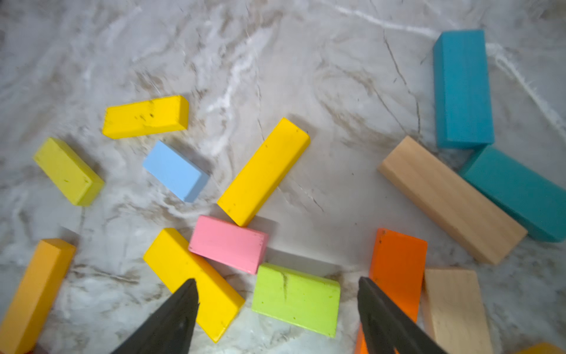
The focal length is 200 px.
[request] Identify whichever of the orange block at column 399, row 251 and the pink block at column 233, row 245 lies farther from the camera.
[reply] pink block
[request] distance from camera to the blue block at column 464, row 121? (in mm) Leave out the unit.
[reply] 144
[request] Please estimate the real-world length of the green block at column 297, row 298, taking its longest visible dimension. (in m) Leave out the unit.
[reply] 0.059
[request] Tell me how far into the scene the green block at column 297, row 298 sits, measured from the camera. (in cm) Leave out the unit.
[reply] 14.1
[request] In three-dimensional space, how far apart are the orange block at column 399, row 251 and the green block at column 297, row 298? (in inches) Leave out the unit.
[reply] 3.0
